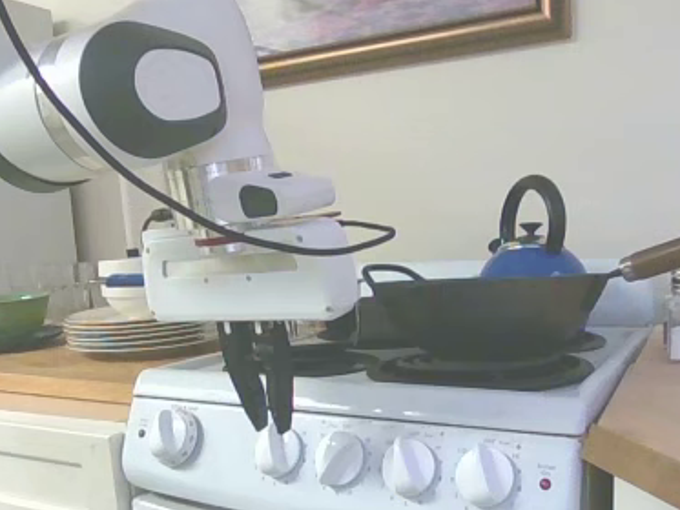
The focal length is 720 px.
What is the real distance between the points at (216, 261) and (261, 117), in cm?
11.8
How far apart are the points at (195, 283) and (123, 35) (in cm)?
20.9
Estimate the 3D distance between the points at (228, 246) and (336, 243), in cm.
8.5
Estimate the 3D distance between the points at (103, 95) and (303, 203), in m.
0.15
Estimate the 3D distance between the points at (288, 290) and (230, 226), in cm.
6.4
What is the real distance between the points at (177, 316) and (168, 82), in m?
0.22
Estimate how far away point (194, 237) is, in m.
0.58
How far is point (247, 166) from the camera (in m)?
0.54
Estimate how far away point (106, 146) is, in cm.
45.2
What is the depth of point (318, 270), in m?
0.52
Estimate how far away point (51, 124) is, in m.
0.46
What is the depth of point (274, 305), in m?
0.56
